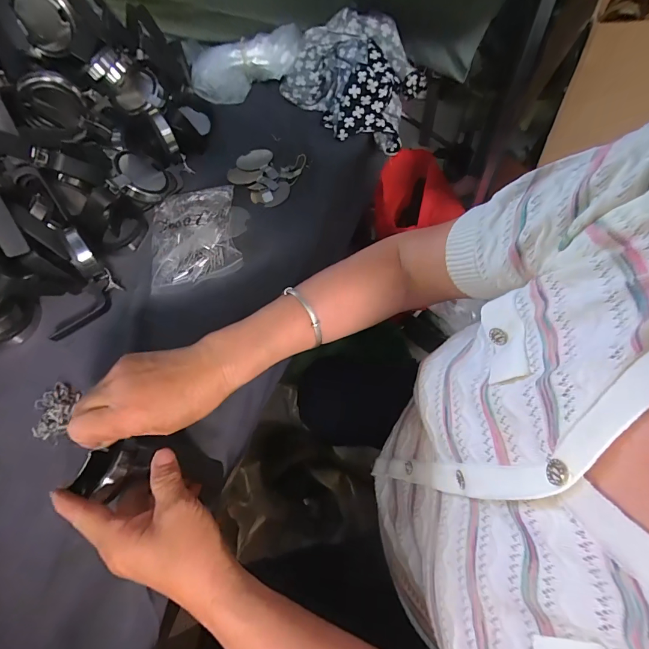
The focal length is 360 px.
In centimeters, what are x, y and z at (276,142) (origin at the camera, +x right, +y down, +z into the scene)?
(-7.5, -28.5, 56.9)

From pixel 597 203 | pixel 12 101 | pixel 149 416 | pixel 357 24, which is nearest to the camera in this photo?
pixel 597 203

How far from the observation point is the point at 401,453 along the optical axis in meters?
0.369

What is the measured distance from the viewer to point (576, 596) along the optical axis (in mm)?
167

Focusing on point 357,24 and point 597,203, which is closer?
point 597,203

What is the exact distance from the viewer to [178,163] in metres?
0.508

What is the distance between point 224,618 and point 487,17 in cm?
78.9

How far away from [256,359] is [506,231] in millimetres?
219

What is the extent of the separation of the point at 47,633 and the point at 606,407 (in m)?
0.414

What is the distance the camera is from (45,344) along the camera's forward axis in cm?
42.2

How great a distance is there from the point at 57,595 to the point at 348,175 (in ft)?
1.917

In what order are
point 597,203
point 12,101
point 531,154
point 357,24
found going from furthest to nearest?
point 531,154
point 357,24
point 12,101
point 597,203

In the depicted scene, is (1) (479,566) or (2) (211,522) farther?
(2) (211,522)

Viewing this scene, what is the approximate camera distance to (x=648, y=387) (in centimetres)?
15.7

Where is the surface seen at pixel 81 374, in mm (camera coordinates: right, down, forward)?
(-274, 56, 410)

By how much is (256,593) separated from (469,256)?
0.293m

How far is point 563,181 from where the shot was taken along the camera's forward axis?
0.232m

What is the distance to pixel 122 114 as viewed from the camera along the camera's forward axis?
50.9 centimetres

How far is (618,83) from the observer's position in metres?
0.528

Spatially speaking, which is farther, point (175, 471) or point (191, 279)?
point (191, 279)

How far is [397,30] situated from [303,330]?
0.532 metres

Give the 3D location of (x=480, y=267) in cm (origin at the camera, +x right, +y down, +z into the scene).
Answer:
(12.0, -4.4, 28.0)

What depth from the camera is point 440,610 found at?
24.6cm
